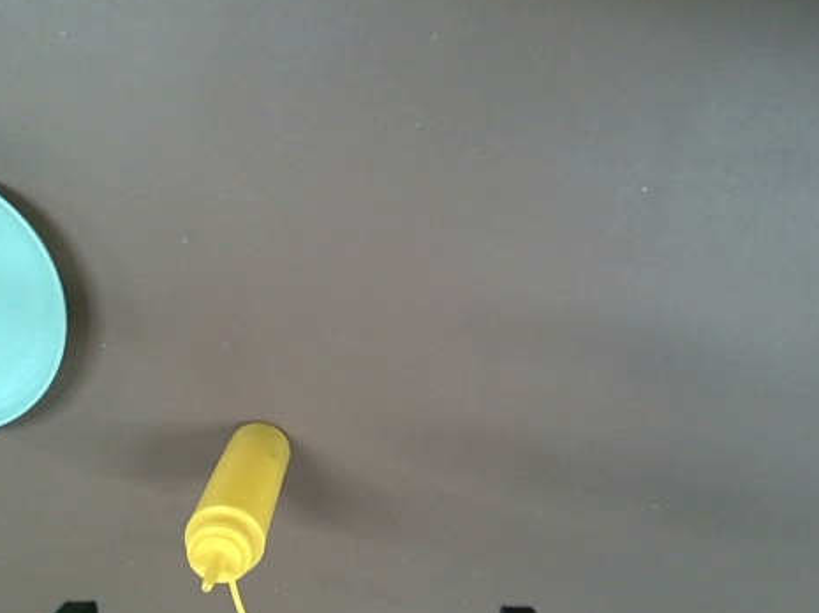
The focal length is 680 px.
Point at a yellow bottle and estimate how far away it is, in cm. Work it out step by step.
Location: (229, 524)
Edges: (185, 528), (266, 538)
Apparent span = sqrt((266 - 185)**2 + (538 - 528)**2) = 82 px
True span ~ 4.7 cm
Distance = focal length * true span / apparent span = 680 * 4.7 / 82 = 39.0 cm
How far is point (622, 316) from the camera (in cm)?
48.6
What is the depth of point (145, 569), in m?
0.571
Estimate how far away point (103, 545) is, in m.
0.565
